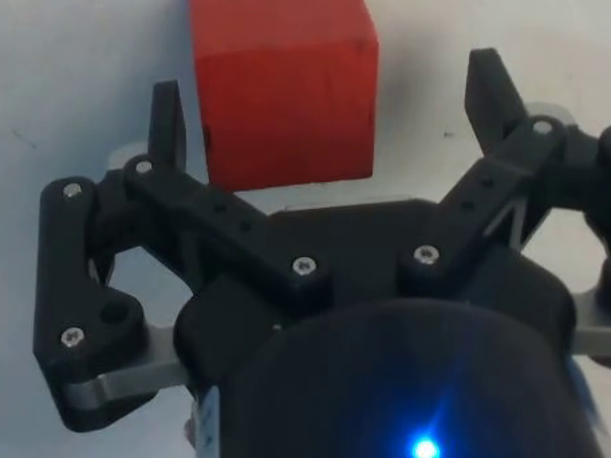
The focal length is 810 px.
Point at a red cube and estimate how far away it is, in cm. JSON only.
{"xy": [284, 70], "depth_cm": 21.1}
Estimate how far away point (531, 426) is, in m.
0.104
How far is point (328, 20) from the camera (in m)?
0.215
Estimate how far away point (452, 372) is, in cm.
11.0
